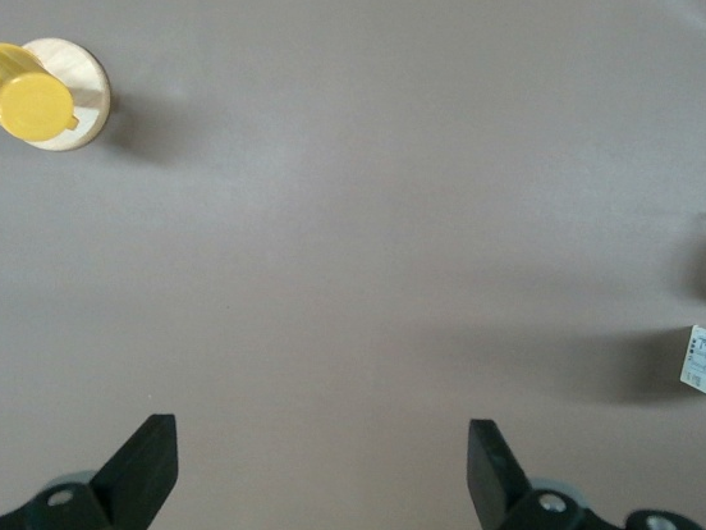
lens-to-spot at pixel [487, 476] distance (inches): 5.1
camera-to-spot at pixel [556, 167] distance (inches): 22.9
the spot at pixel [343, 493] range from camera (inches): 24.9
the spot at pixel [173, 316] depth value (inches): 24.5
depth of the spot at pixel [79, 21] (inches): 23.2
lens-to-spot at pixel [560, 337] distance (inches): 23.7
lens-to-spot at pixel [619, 229] distance (inches): 23.1
